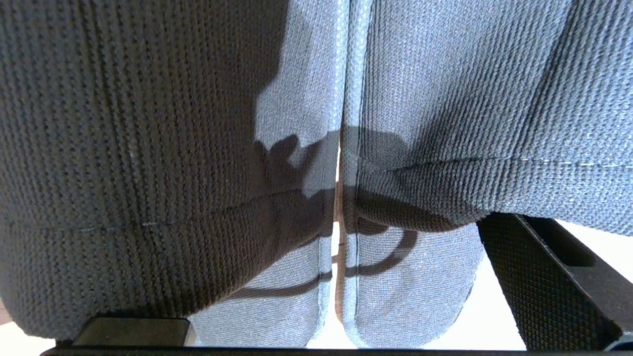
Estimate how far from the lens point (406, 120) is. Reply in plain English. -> Approximately 10.6 centimeters.
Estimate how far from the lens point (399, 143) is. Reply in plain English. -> Approximately 10.8 centimeters.
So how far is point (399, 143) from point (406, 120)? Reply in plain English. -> Estimated: 0.8 centimeters.
